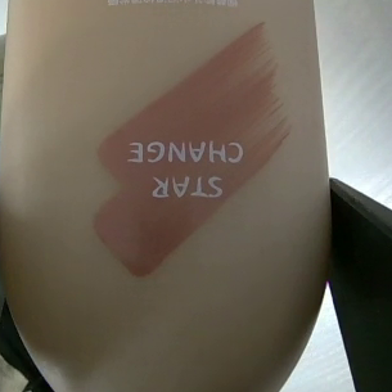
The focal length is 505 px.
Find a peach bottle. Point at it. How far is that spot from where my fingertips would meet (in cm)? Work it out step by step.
Where the fingertips would meet: pixel (167, 190), depth ≈ 14.9 cm
Peach bottle: pixel (169, 133), depth ≈ 10.6 cm
Forward = object depth − fingertip depth = 10.6 − 14.9 = -4.3 cm
Right of the fingertips ≈ 0.1 cm
Down from the fingertips ≈ -1.8 cm
Total distance = √(forward² + right² + down²) = √((-4.3)² + 0.1² + (-1.8)²) = 4.7 cm
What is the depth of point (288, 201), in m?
0.11
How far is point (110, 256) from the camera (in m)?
0.10
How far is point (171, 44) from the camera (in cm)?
10.9
